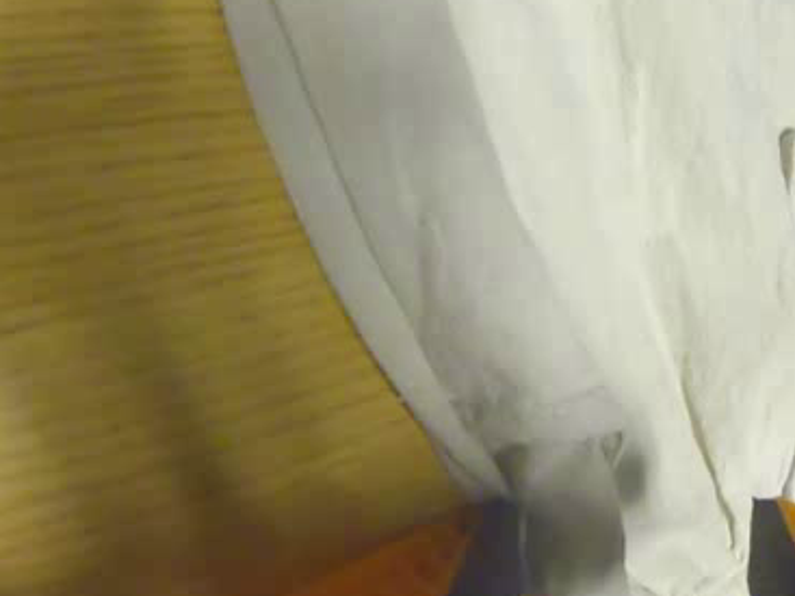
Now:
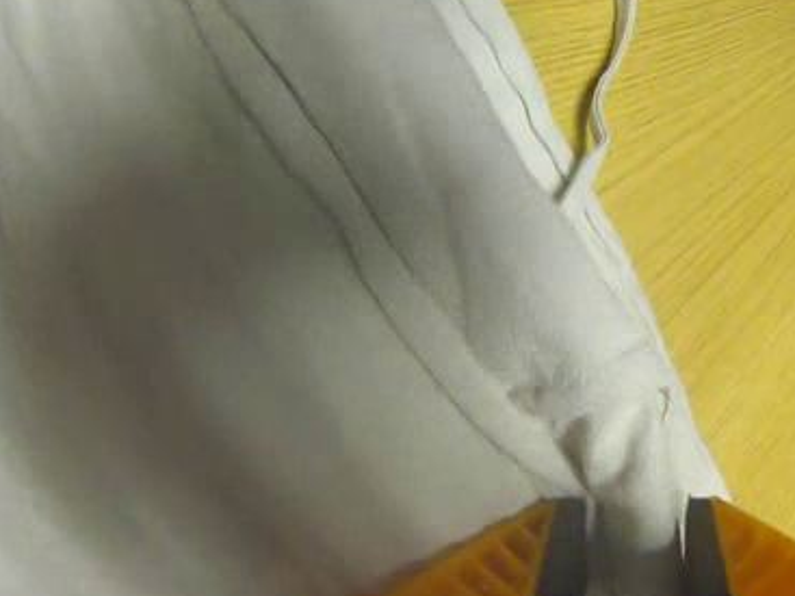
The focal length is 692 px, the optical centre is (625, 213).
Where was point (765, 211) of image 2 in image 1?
out of view
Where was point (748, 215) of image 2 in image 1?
out of view
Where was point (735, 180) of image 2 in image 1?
out of view
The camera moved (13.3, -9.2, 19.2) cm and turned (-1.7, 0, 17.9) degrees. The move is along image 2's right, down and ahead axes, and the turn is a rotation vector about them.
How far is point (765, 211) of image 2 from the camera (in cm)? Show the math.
In image 1: out of view, so can't triangulate
Depth by eye: about 26.8 cm
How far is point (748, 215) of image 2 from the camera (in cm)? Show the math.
In image 1: out of view, so can't triangulate
Depth by eye: about 25.7 cm
